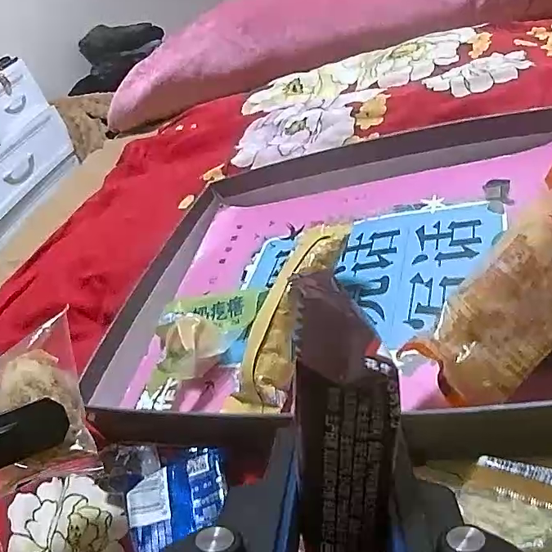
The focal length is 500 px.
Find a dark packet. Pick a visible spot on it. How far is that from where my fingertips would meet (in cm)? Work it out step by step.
Where the fingertips would meet: at (346, 451), depth ≈ 12.9 cm
Dark packet: at (345, 392), depth ≈ 8.3 cm
Ahead = object depth − fingertip depth = 8.3 − 12.9 = -4.6 cm
Right of the fingertips ≈ -0.1 cm
Down from the fingertips ≈ -2.3 cm
Total distance = √(ahead² + right² + down²) = √((-4.6)² + (-0.1)² + (-2.3)²) = 5.1 cm
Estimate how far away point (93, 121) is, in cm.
158.2
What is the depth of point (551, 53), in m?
0.407
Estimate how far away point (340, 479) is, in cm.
8.9
